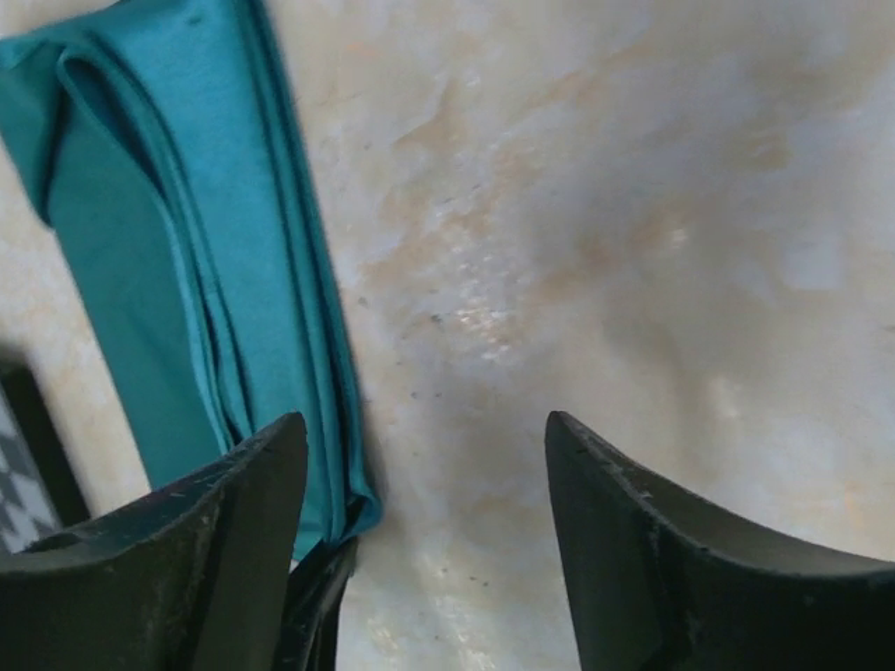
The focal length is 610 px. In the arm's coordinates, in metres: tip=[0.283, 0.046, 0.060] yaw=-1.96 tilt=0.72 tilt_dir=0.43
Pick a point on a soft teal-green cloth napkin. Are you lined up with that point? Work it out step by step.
Soft teal-green cloth napkin: at (134, 94)
Spot straight below the gripper: (514, 353)
Offset right in the image ≈ -0.153 m
Offset up in the image ≈ 0.072 m
Image right, in the arm's axes = (cos(yaw), sin(yaw)) = (cos(-1.96), sin(-1.96)) = (-0.379, -0.925)
Image up, in the arm's axes = (-sin(yaw), cos(yaw)) = (0.925, -0.379)
Move = offset right · image right + offset up · image up = -0.153 · (-0.379, -0.925) + 0.072 · (0.925, -0.379) = (0.125, 0.114) m
Goal = tip + move = (0.283, 0.046) + (0.125, 0.114) = (0.408, 0.160) m
Distance to move = √(0.125² + 0.114²) = 0.169 m
Lined up (within 0.02 m)? 0.169 ≥ 0.02, so no
